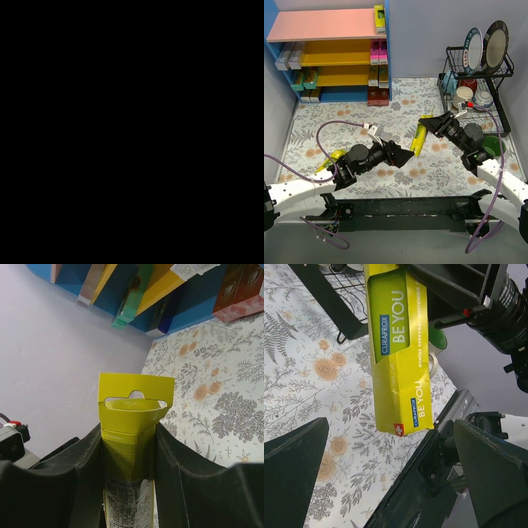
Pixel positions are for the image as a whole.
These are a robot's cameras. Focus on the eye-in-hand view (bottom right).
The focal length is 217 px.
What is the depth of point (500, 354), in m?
0.619
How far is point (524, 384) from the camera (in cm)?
27.5
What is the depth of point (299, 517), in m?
0.107
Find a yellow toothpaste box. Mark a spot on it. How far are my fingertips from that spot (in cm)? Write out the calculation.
Where the fingertips would meet: at (390, 424), depth ≈ 14.9 cm
Yellow toothpaste box: at (399, 357), depth ≈ 15.8 cm
Forward = object depth - fingertip depth = 15.8 - 14.9 = 0.9 cm
Right of the fingertips ≈ 0.7 cm
Down from the fingertips ≈ -4.7 cm
Total distance = √(forward² + right² + down²) = √(0.9² + 0.7² + (-4.7)²) = 4.8 cm
